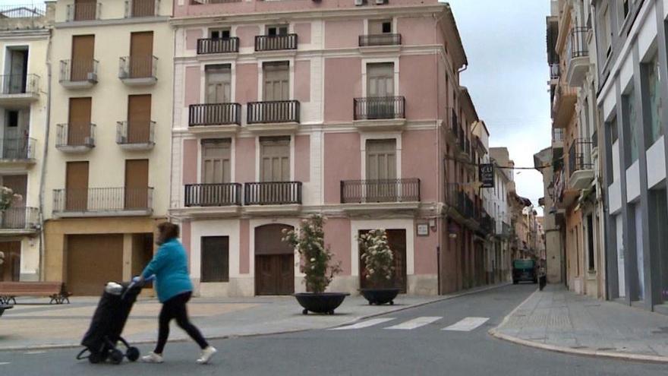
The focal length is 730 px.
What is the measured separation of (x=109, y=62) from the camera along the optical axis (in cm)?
3356

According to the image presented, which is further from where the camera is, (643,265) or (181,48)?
(181,48)

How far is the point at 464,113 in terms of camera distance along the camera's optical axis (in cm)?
4400

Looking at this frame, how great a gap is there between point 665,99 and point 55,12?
2867 cm

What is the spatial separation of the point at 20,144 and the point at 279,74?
41.7 feet

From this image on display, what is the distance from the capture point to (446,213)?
32062 mm

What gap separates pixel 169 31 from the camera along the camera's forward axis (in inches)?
1309

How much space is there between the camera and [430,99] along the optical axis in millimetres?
31250

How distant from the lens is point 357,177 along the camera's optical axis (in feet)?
103

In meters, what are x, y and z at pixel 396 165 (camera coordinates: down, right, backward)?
(-0.94, 2.68, -31.16)

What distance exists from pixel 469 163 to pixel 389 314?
64.5ft

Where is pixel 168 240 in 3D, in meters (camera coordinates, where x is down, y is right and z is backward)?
(0.62, -1.97, -8.69)

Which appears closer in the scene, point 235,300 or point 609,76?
point 609,76

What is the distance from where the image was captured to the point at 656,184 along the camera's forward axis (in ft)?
52.7

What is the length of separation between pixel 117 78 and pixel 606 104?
21.6m

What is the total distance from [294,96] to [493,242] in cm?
3243

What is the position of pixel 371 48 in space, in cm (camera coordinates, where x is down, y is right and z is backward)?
(-600, 162, -3145)

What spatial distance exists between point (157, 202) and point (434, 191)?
1226cm

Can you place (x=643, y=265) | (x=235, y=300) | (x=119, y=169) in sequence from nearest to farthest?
(x=643, y=265) → (x=235, y=300) → (x=119, y=169)

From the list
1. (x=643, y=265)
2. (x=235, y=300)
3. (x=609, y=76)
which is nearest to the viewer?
(x=643, y=265)

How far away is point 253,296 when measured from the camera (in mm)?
30844

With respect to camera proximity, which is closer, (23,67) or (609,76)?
(609,76)

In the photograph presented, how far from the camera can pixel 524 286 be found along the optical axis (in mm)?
49750
